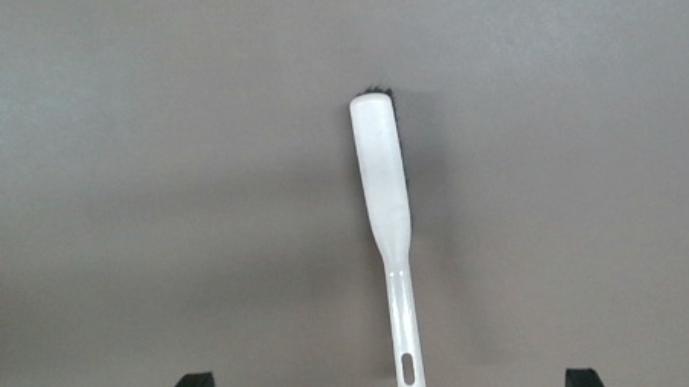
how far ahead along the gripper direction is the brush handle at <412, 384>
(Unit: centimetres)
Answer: Roughly 34.4 centimetres
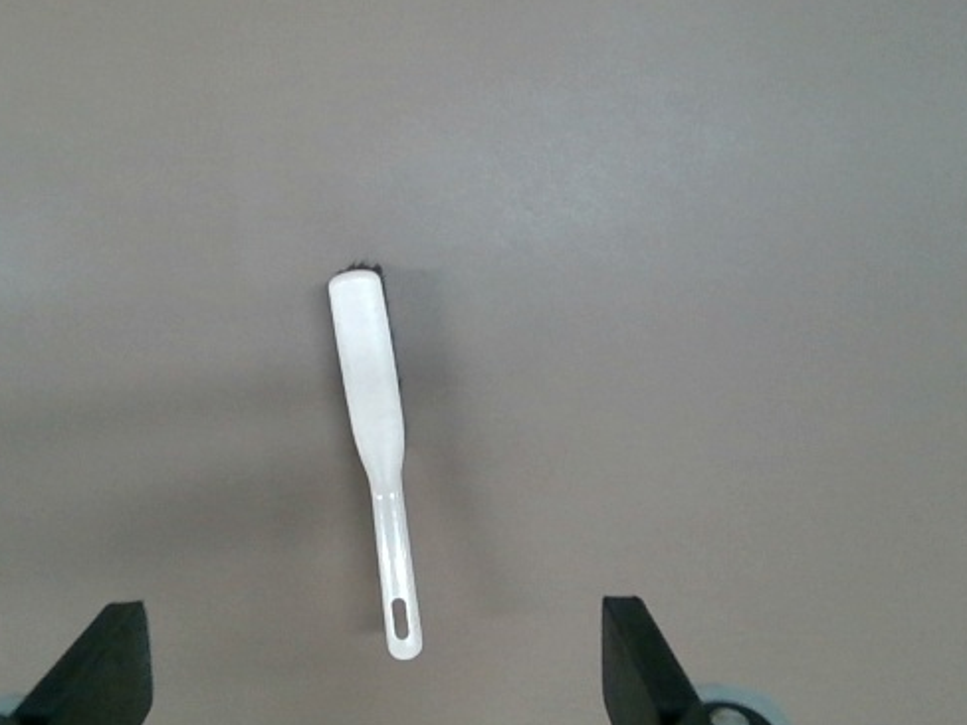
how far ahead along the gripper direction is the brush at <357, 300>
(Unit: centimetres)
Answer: Roughly 38.5 centimetres
